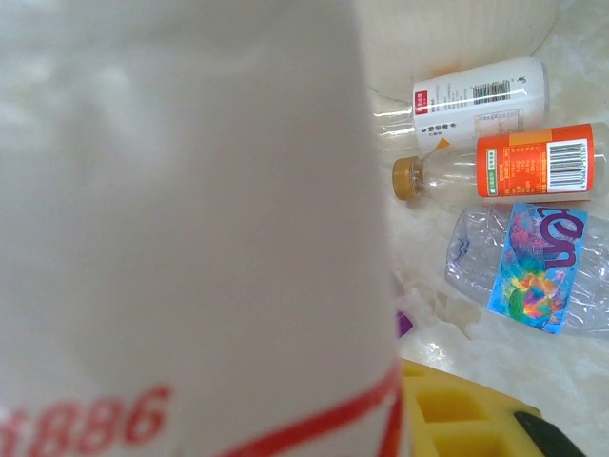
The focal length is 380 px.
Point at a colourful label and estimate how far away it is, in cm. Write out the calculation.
Pixel: (544, 240)
Edges: (523, 323), (552, 209)
Size in the image = sqrt((552 - 523)**2 + (323 - 209)**2) = 118 px
True size ~ 8.6 cm
Depth = focal length * true size / size in the image = 380 * 8.6 / 118 = 27.7 cm
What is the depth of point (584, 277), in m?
0.249
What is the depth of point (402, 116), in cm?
40.5
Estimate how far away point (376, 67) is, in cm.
37.0
